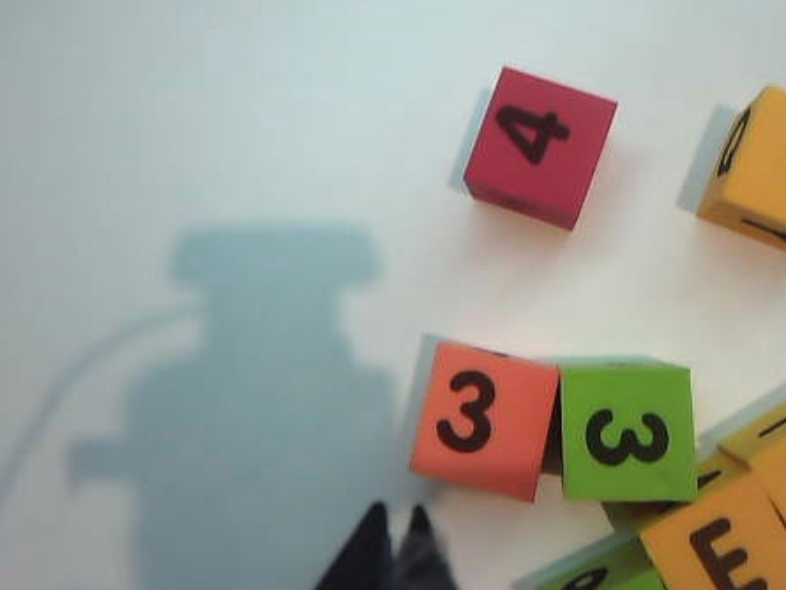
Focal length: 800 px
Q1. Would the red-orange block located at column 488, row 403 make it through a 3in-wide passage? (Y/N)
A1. Y.

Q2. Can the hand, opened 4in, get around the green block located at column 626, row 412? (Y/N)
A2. Y.

